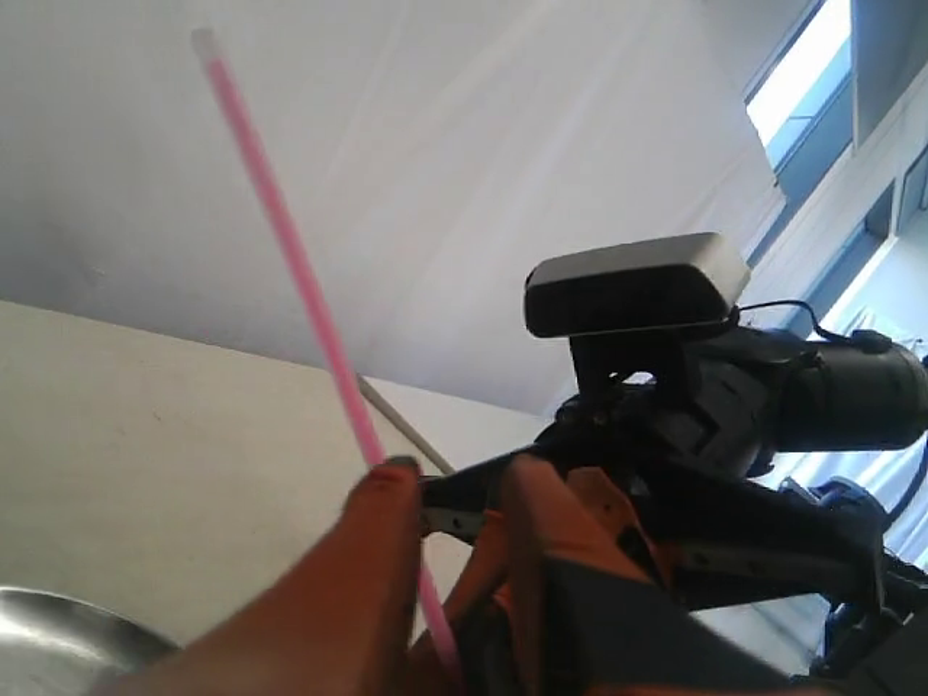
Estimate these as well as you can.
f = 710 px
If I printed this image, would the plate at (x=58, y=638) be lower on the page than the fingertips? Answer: yes
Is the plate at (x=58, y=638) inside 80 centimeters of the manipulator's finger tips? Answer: yes
